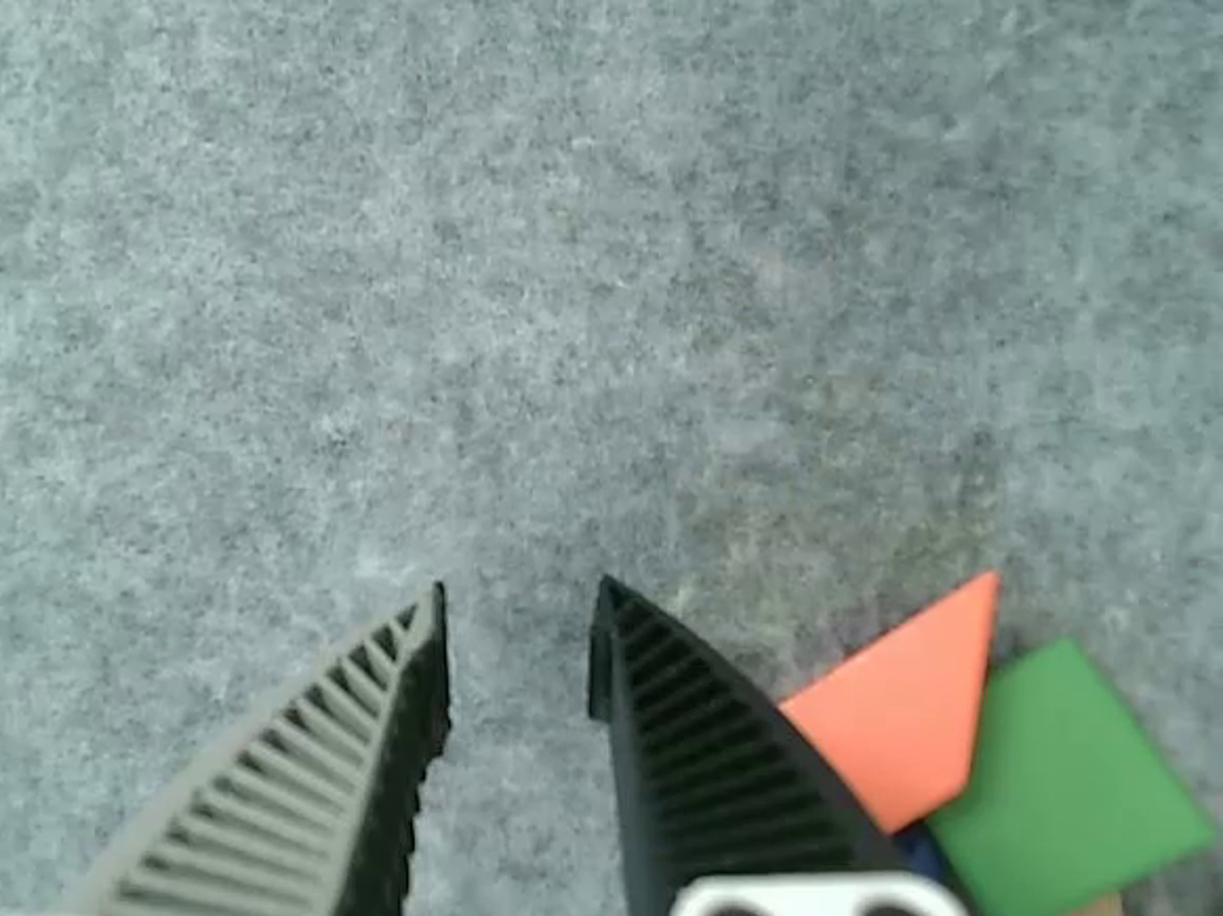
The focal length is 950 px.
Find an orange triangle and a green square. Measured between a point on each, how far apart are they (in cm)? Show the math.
Orange triangle: at (893, 714), depth ≈ 14.9 cm
Green square: at (1070, 809), depth ≈ 14.5 cm
Offset in the image plane ≈ 2.9 cm
Depth offset = 14.9 − 14.5 = 0.4 cm
Distance = √(offset in the image plane² + depth offset²) = √(2.9² + 0.4²) = 2.9 cm
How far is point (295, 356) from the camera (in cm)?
17.0
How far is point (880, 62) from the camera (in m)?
0.177
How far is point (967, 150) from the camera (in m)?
0.176
